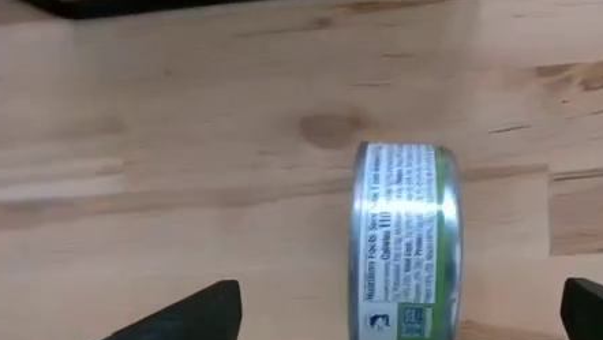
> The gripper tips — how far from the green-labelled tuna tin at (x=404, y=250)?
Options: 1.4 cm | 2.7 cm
2.7 cm
